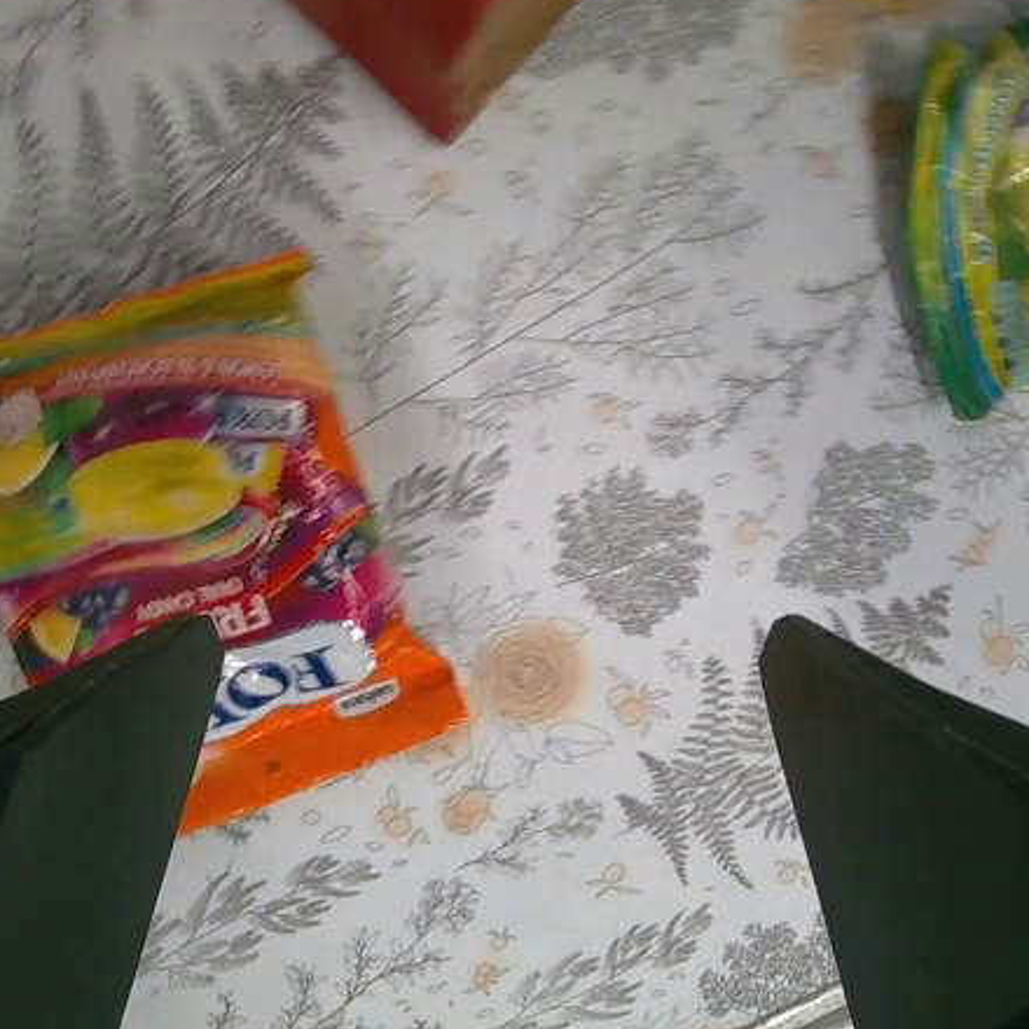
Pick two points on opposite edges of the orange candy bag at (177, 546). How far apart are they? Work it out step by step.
Physical size ≈ 17.3 cm
Endpoints: (94, 311), (269, 802)
Size in the image = √((269 − 94)² + (802 − 311)²) = 521 px
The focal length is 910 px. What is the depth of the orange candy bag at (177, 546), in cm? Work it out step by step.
Depth = focal length × physical size / size in the image = 910 × 17.3 / 521 = 30.2 cm
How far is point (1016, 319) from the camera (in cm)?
31.9
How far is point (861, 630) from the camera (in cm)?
35.8
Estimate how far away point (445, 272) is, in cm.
31.3
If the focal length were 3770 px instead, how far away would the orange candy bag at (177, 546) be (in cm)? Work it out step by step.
Depth = focal length × physical size / size in the image = 3770 × 17.3 / 521 = 125.2 cm
